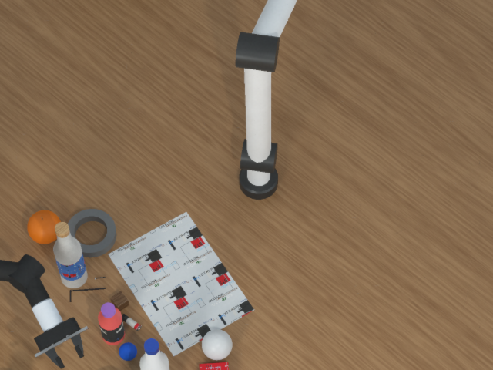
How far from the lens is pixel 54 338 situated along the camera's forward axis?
2.59 metres

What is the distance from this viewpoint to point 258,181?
9.702 feet

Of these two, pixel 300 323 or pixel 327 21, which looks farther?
pixel 327 21

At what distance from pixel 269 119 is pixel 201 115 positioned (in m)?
0.43

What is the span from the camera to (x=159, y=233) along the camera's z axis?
294.9 cm

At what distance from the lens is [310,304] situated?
2.86 metres

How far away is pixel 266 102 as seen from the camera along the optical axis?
2.63 metres

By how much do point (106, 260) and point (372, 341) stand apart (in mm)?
630

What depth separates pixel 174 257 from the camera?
114.87 inches

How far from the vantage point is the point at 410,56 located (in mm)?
3206

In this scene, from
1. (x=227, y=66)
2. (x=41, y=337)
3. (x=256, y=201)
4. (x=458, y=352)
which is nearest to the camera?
(x=41, y=337)

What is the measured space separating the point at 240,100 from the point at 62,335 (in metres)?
0.83

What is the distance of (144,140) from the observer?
3078 millimetres

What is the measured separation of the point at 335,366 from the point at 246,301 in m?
0.25

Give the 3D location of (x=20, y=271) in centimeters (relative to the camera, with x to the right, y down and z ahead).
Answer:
(-46.4, 17.8, 261.3)

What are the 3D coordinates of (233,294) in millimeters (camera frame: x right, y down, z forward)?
(-30, 246, 2872)

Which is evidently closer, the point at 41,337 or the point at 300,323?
the point at 41,337

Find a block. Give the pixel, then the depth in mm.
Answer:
(119, 301), 2831 mm
